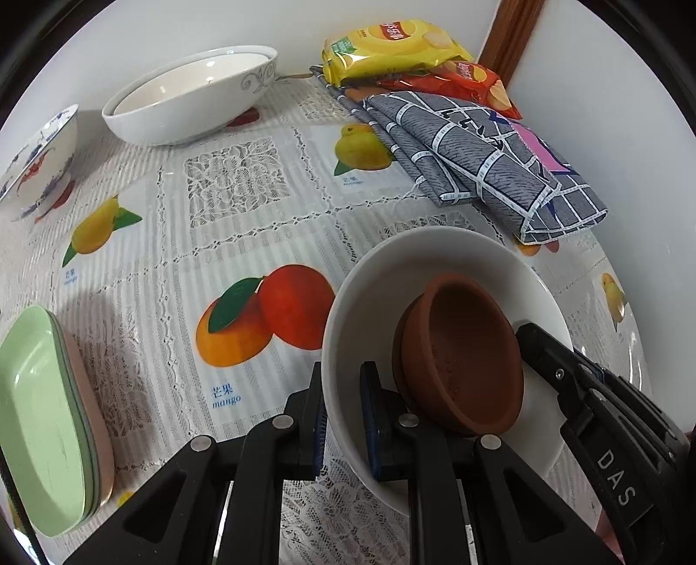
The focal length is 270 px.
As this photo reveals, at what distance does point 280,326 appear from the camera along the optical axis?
142mm

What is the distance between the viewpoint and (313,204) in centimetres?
17.7

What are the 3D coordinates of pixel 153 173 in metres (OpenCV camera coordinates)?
(-0.168, -0.114, 0.171)

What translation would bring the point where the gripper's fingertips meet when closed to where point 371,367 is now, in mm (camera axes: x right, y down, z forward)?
(11, -10, -31)

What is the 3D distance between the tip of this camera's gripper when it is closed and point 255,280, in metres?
0.072

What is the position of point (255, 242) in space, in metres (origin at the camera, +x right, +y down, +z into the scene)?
(-0.056, -0.038, 0.160)

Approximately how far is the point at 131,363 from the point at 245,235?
0.109m

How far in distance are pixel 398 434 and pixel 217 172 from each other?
215 millimetres

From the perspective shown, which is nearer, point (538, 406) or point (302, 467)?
point (302, 467)

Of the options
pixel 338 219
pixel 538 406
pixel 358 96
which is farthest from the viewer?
pixel 358 96

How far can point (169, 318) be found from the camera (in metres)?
0.133

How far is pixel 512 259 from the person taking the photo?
4.42 inches

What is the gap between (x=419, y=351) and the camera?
81 mm

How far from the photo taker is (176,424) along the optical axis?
4.40 inches

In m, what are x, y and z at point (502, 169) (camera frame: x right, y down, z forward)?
(0.103, -0.087, 0.136)

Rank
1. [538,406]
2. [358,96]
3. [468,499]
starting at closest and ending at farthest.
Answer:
[468,499], [538,406], [358,96]

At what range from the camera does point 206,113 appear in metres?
0.160

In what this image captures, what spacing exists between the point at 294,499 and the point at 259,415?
0.048 metres

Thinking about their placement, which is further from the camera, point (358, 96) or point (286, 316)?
point (358, 96)

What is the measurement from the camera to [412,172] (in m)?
0.195

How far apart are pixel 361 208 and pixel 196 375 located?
151 millimetres

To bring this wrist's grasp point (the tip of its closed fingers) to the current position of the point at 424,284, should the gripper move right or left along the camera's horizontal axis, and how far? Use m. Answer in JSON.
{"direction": "right", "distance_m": 0.039}

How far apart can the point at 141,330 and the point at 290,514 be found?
13.4 cm

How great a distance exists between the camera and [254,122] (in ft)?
0.707

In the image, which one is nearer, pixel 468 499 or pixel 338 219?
pixel 468 499

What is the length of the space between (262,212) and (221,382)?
113mm

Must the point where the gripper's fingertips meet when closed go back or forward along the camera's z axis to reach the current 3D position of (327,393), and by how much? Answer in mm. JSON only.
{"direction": "back", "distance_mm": 52}
